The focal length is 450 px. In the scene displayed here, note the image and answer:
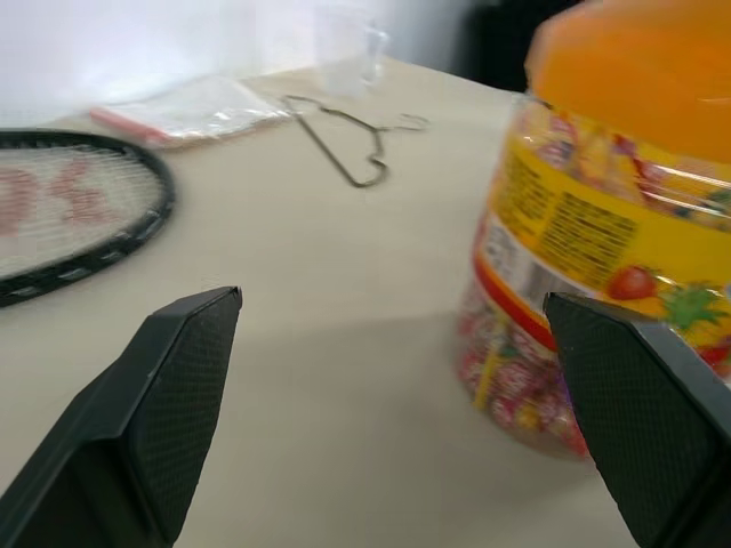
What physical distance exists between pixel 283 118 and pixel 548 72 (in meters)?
0.444

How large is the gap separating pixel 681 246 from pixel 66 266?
332 mm

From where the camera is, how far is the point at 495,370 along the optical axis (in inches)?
8.88

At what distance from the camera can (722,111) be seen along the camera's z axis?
116 mm

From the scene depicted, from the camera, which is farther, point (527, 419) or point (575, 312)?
point (527, 419)

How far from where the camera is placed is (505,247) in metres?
0.189

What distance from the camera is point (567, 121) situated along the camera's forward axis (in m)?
0.148

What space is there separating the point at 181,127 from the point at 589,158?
17.49 inches

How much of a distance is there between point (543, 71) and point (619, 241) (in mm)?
64

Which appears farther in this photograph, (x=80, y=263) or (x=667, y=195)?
(x=80, y=263)

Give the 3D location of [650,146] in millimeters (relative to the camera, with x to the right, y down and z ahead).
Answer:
(84, -38, 130)

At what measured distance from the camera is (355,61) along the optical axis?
637mm

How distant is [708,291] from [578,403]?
90 mm

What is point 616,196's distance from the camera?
0.142 metres

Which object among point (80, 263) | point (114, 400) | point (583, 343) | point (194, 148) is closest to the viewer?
point (114, 400)

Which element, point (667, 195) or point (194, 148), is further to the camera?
point (194, 148)

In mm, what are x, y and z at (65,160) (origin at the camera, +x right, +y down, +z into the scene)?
(-290, -113, 434)

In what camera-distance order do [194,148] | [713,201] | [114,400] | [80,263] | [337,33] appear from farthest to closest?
[337,33] → [194,148] → [80,263] → [713,201] → [114,400]

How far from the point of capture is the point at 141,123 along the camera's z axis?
48.6 centimetres

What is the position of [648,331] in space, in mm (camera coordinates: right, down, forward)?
(46, 9, 72)

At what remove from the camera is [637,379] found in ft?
0.230

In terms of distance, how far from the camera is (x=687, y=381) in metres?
0.063
